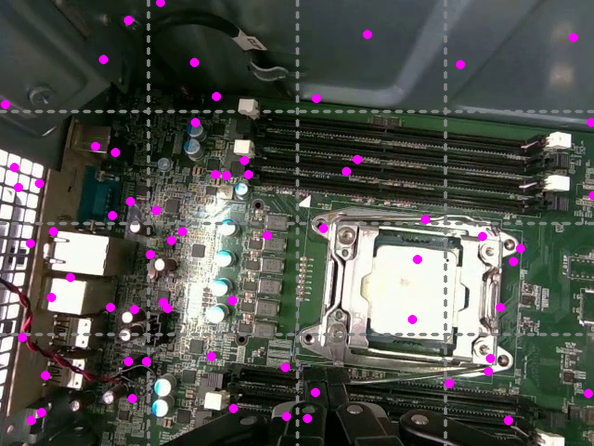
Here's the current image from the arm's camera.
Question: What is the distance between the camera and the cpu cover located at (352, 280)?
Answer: Its depth is about 17.4 centimetres.

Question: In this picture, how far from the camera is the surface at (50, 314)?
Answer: That's 16.0 centimetres.

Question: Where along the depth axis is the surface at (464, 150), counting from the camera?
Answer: Estimated at 18.5 centimetres.

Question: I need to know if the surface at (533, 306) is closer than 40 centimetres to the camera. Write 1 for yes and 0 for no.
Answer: 1

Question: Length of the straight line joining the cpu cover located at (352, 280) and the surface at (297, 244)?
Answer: approx 3.2 centimetres

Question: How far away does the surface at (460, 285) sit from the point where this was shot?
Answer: About 17.3 centimetres from the camera.

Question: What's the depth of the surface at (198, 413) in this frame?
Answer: 16.9 centimetres or so.

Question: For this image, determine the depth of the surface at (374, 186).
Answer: The surface at (374, 186) sits about 18.1 centimetres away.

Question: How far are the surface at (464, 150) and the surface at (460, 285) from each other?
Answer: Roughly 6.8 centimetres in a straight line.

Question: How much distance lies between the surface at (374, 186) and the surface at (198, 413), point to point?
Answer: approx 13.6 centimetres

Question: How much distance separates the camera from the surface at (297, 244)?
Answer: About 18.2 centimetres from the camera.

